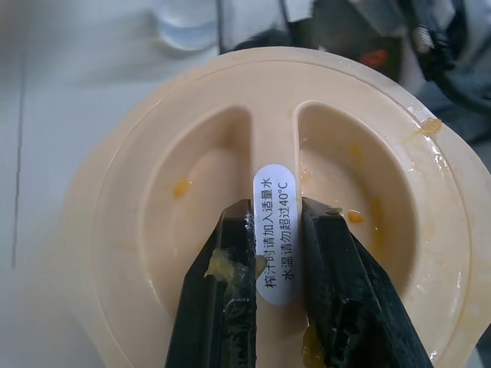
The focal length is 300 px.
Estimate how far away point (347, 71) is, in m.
0.115
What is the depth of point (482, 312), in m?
0.085
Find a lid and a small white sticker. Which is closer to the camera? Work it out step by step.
Lid: at (364, 149), depth ≈ 10.8 cm
Small white sticker: at (278, 284), depth ≈ 8.4 cm
Compare the depths: 8.4 < 10.8
Closer: small white sticker
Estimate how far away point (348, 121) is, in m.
0.107
